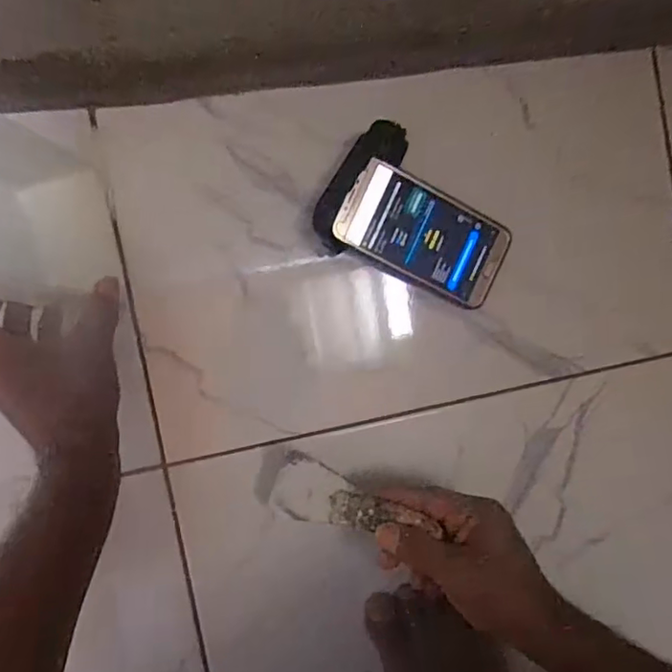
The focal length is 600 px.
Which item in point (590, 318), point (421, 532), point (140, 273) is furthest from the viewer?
point (590, 318)

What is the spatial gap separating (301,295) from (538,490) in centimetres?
28.2

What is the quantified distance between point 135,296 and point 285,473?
0.19m

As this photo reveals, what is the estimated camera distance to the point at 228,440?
1.641 ft

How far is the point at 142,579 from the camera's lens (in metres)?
0.50

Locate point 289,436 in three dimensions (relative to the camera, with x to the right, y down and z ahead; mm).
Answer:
(-39, 85, 505)

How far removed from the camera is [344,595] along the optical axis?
513mm

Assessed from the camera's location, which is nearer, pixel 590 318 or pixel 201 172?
pixel 201 172

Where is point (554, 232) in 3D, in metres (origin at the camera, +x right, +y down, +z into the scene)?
(0.201, -0.095, 0.549)

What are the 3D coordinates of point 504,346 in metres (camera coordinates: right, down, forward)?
(0.151, 0.009, 0.534)

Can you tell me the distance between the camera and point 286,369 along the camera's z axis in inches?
19.82

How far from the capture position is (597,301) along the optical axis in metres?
0.56

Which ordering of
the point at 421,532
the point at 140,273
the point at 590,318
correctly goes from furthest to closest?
the point at 590,318, the point at 140,273, the point at 421,532

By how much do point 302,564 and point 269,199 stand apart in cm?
30.7

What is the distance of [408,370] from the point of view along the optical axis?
518 mm

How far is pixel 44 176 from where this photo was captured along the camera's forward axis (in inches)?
16.80

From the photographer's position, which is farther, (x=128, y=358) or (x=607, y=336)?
(x=607, y=336)

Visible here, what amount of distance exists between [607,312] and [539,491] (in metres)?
0.18

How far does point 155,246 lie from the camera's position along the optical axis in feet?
1.60

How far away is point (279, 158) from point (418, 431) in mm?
261

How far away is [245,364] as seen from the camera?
1.639 ft

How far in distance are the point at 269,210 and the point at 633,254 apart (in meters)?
0.34
